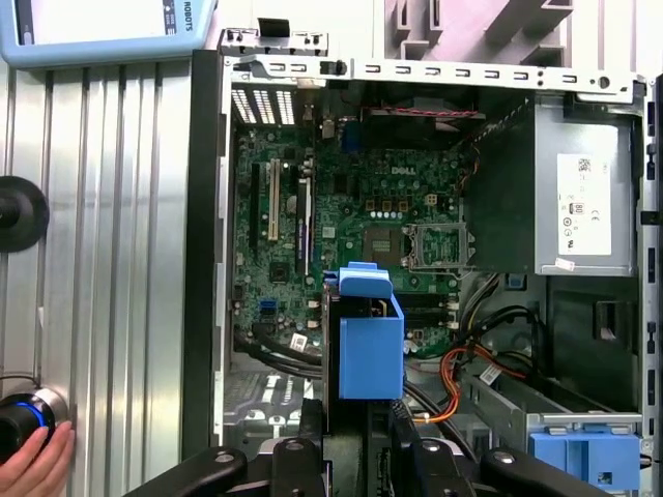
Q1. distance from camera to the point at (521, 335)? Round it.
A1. 46 centimetres

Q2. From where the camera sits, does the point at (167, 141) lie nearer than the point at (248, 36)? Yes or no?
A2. no

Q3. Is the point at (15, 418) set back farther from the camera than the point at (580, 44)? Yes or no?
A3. no

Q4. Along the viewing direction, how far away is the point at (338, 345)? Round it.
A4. 13 centimetres

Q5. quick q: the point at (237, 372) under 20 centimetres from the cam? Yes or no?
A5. no

